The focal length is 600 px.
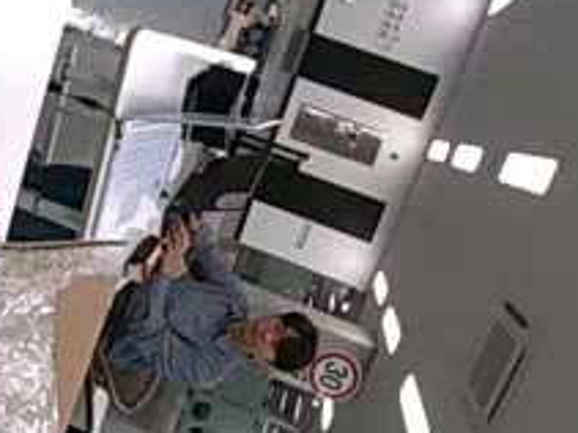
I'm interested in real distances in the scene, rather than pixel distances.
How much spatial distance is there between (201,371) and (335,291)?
282.83 inches

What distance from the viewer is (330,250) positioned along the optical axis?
8.812m

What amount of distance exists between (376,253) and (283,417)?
309.1cm

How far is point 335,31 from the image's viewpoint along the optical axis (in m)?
8.216

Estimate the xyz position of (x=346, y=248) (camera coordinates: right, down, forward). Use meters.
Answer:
(0.817, 0.473, 8.809)

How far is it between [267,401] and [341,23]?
18.783 feet

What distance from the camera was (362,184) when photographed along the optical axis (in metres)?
8.630

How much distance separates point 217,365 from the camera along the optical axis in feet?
6.470

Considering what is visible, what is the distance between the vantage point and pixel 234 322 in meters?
2.066

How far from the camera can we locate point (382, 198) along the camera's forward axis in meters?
8.698

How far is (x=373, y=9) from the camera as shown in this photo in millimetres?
8147

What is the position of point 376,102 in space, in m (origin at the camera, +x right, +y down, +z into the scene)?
(1.180, -1.560, 8.408)

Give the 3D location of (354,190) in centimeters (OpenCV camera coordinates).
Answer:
(91.3, -36.2, 864.2)

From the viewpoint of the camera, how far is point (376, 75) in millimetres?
8316

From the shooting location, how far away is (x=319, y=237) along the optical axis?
8.751 metres

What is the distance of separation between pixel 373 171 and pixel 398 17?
6.792 feet

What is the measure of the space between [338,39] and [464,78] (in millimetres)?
1766
